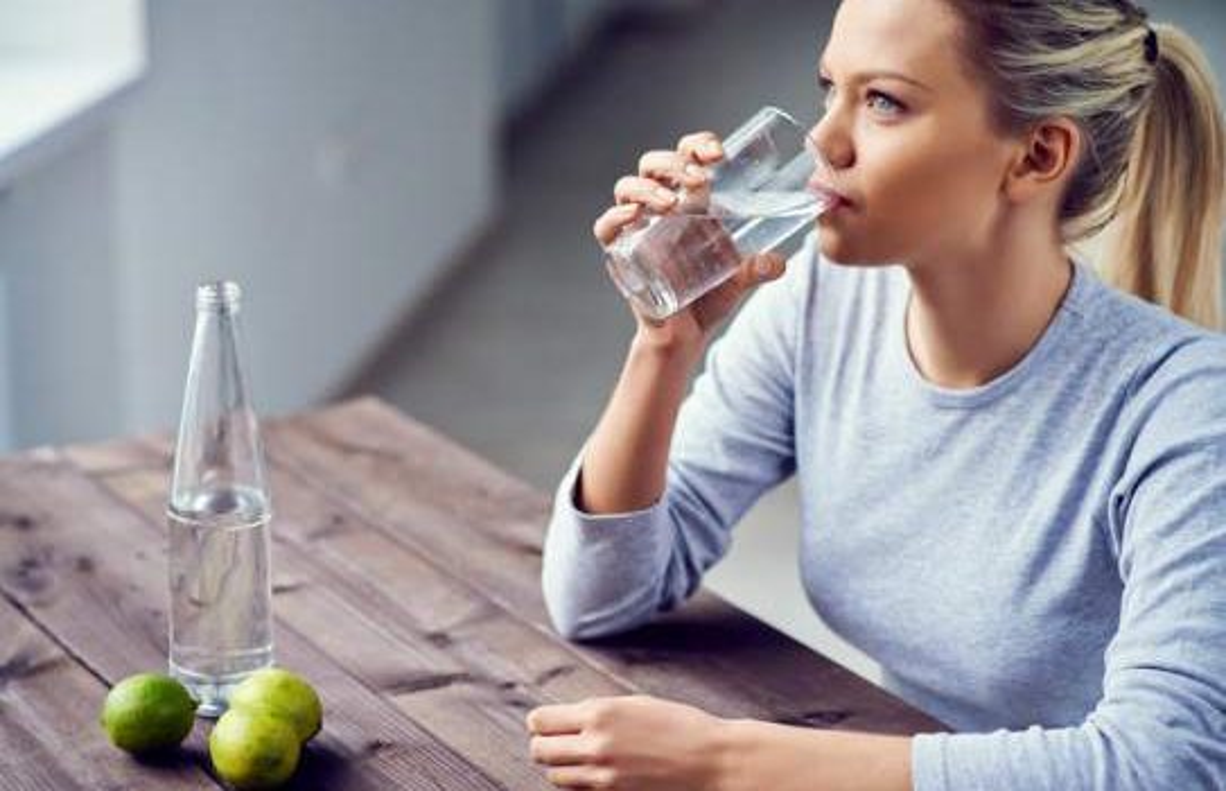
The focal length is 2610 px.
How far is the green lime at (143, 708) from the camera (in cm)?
159.3
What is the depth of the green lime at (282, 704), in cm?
159.8
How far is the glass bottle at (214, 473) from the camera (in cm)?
169.3
